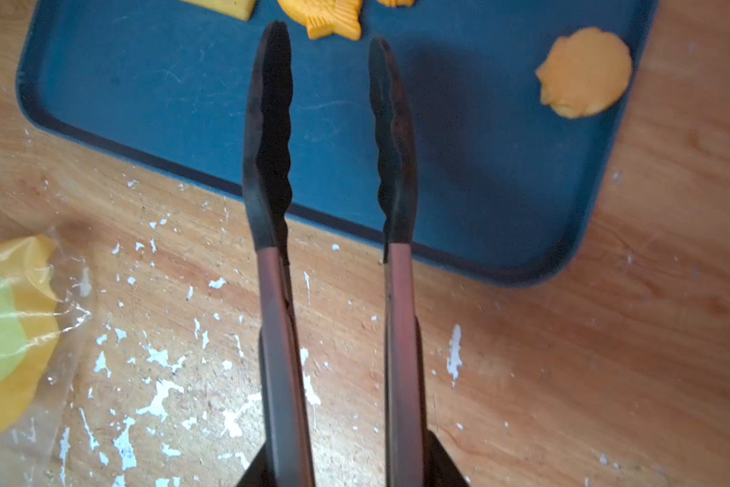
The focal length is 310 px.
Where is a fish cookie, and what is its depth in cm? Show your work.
Location: (585, 70)
Endpoints: (550, 50), (620, 96)
Size in pixels = √((620 - 550)² + (96 - 50)²) = 84 px
Physical size ≈ 4.1 cm
Distance = focal length · physical size / size in pixels = 310 · 4.1 / 84 = 15.1 cm
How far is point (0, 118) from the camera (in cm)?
24.1
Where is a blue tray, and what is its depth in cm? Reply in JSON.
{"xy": [135, 72], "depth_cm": 21.8}
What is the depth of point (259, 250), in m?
0.08
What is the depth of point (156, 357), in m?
0.21
